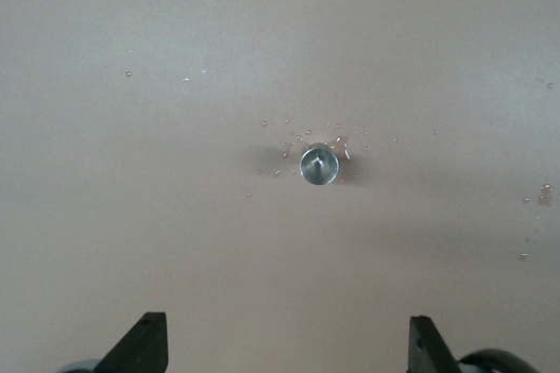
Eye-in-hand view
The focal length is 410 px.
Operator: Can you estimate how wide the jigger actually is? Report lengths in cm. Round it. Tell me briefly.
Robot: Looks like 6 centimeters.
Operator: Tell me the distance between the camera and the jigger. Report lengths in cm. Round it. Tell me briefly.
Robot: About 62 centimeters.
